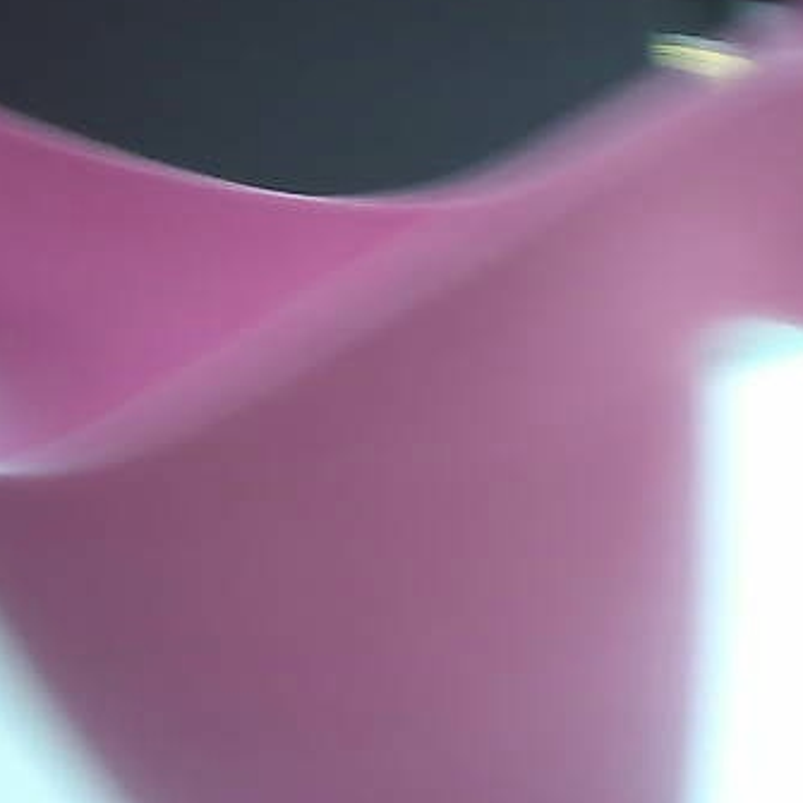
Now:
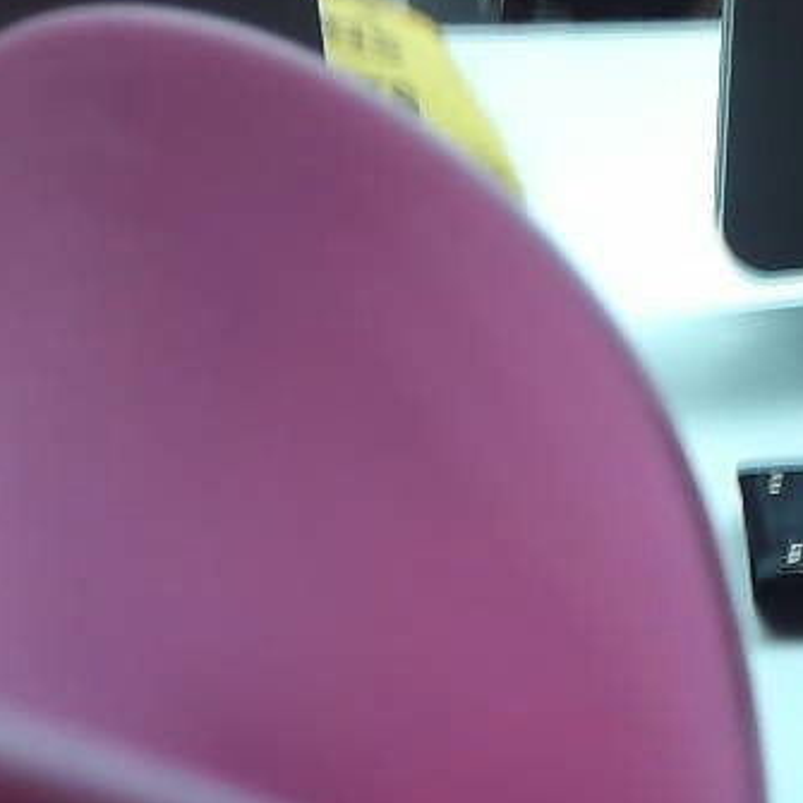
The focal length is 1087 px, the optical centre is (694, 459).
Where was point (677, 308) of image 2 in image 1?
out of view
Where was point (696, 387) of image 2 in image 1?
out of view
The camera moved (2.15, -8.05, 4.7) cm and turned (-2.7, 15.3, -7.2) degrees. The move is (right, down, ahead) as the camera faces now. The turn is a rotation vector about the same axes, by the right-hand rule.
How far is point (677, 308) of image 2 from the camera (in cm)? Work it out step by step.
Same point in image 1: out of view, so can't triangulate
Depth by eye ≈ 65.7 cm
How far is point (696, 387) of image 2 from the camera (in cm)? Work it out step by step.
Same point in image 1: out of view, so can't triangulate
Depth by eye ≈ 57.6 cm
